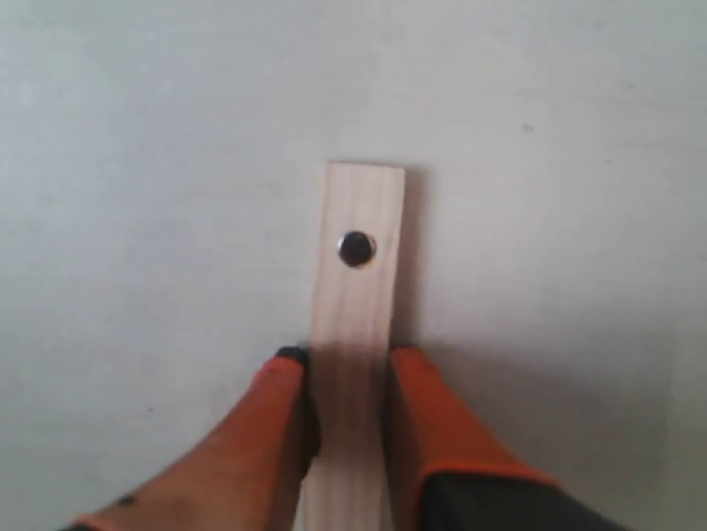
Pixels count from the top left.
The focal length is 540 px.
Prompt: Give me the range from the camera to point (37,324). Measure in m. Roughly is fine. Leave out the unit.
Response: 0.13

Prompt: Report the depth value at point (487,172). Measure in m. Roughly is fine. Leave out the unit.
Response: 0.12

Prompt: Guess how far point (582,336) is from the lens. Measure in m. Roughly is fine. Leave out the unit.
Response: 0.12

